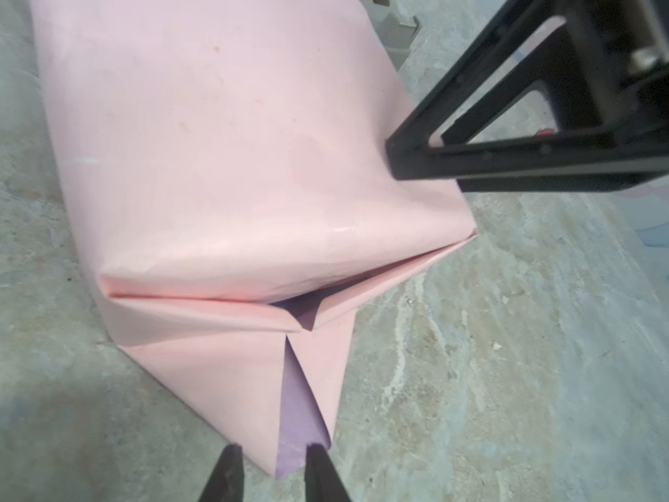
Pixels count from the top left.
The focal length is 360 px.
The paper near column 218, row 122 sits 0.100 metres from the camera.
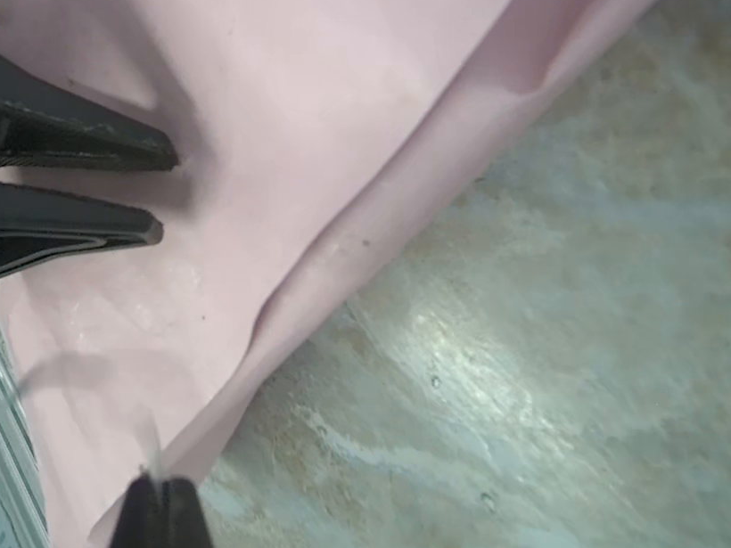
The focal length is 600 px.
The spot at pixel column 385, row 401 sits 0.217 metres from the camera.
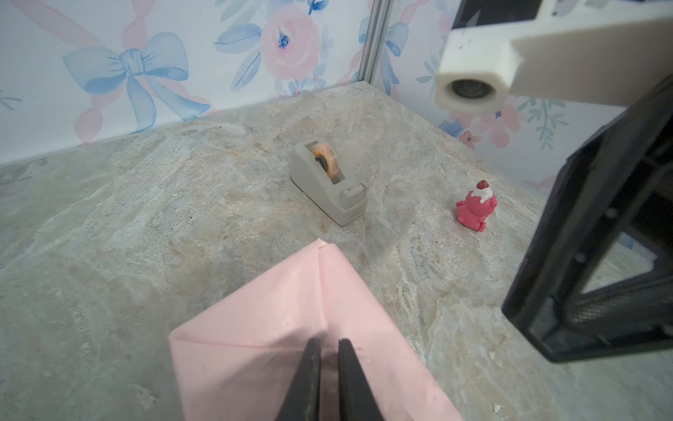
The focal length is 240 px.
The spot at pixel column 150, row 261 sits 0.240 metres from the camera.
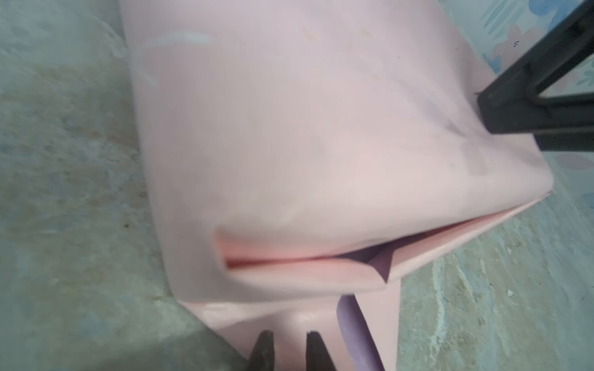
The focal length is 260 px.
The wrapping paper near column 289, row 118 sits 0.056 metres from the camera.
